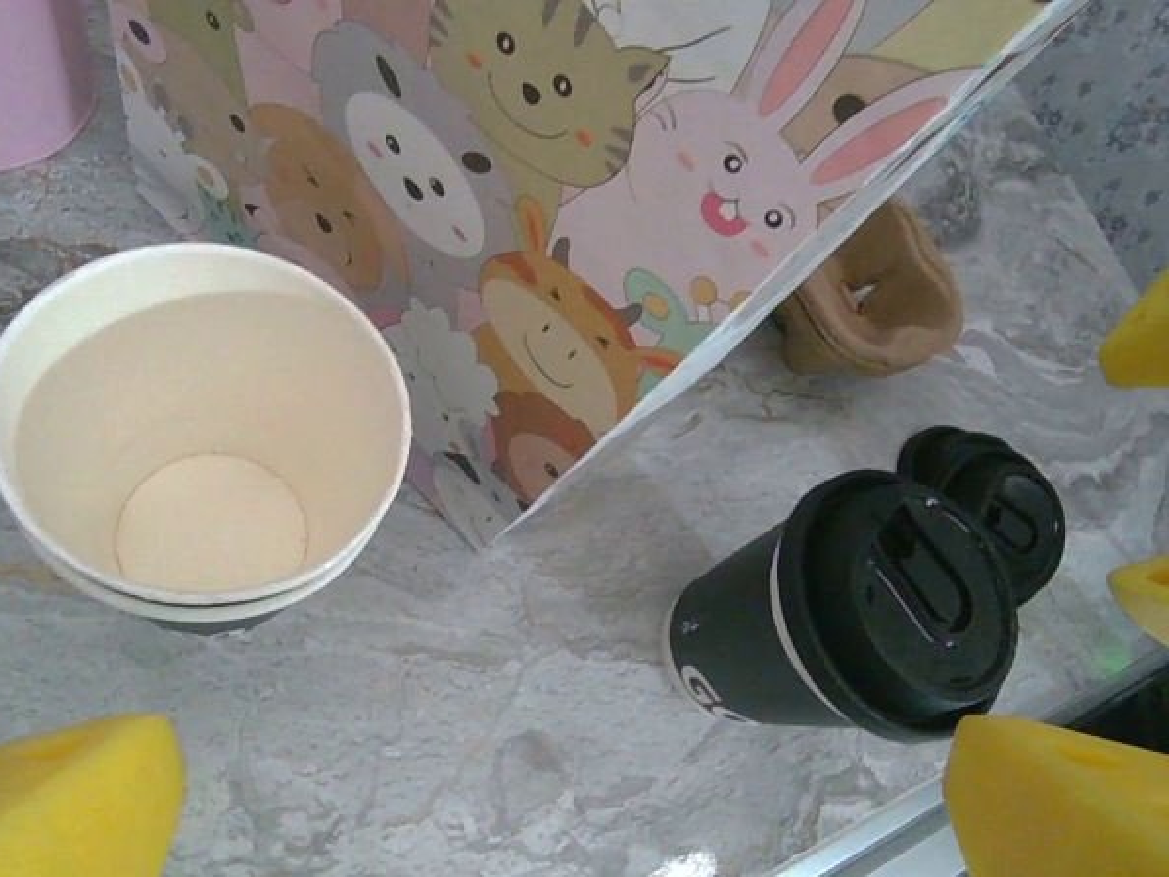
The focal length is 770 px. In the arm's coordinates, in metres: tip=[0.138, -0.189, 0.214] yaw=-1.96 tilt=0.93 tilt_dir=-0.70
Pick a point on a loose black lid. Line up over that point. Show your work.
Loose black lid: at (989, 500)
Where the gripper would land: (337, 794)
Error right in the image ≈ 0.301 m
Error up in the image ≈ 0.140 m
Image right, in the arm's axes = (cos(yaw), sin(yaw)) = (cos(-1.96), sin(-1.96)) = (-0.379, -0.925)
Image up, in the arm's axes = (-sin(yaw), cos(yaw)) = (0.925, -0.379)
Move = error right × image right + error up × image up = 0.301 × (-0.379, -0.925) + 0.140 × (0.925, -0.379) = (0.015, -0.331) m
Goal = tip + move = (0.138, -0.189) + (0.015, -0.331) = (0.153, -0.520) m
Length of the move = √(0.015² + (-0.331)²) = 0.331 m
Lined up already (within 0.02 m)? 0.331 ≥ 0.02, so no
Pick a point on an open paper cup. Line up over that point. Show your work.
Open paper cup: at (200, 441)
Where the gripper would land: (337, 794)
Error right in the image ≈ -0.062 m
Error up in the image ≈ 0.109 m
Image right, in the arm's axes = (cos(yaw), sin(yaw)) = (cos(-1.96), sin(-1.96)) = (-0.379, -0.925)
Image up, in the arm's axes = (-sin(yaw), cos(yaw)) = (0.925, -0.379)
Move = error right × image right + error up × image up = -0.062 × (-0.379, -0.925) + 0.109 × (0.925, -0.379) = (0.124, 0.016) m
Goal = tip + move = (0.138, -0.189) + (0.124, 0.016) = (0.262, -0.173) m
Length of the move = √(0.124² + 0.016²) = 0.125 m
Lined up already (within 0.02 m)? 0.125 ≥ 0.02, so no
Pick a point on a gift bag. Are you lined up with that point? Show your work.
Gift bag: at (562, 196)
Where the gripper would land: (337, 794)
Error right in the image ≈ 0.014 m
Error up in the image ≈ 0.122 m
Image right, in the arm's axes = (cos(yaw), sin(yaw)) = (cos(-1.96), sin(-1.96)) = (-0.379, -0.925)
Image up, in the arm's axes = (-sin(yaw), cos(yaw)) = (0.925, -0.379)
Move = error right × image right + error up × image up = 0.014 × (-0.379, -0.925) + 0.122 × (0.925, -0.379) = (0.108, -0.059) m
Goal = tip + move = (0.138, -0.189) + (0.108, -0.059) = (0.246, -0.248) m
Length of the move = √(0.108² + (-0.059)²) = 0.123 m
Lined up (within 0.02 m)? 0.123 ≥ 0.02, so no
